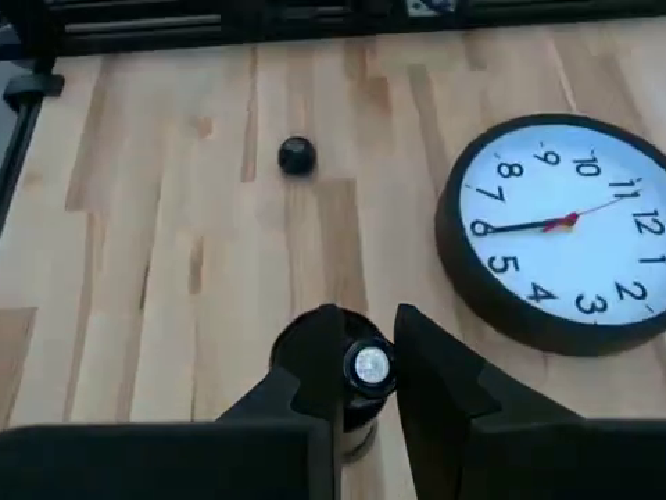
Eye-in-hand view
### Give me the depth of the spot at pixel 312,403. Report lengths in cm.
6.1

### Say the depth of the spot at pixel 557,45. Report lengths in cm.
49.5

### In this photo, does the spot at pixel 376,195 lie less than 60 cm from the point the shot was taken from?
yes

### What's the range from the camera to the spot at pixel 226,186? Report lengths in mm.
418

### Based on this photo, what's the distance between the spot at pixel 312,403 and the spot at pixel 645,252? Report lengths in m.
0.384

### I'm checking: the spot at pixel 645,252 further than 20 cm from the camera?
yes

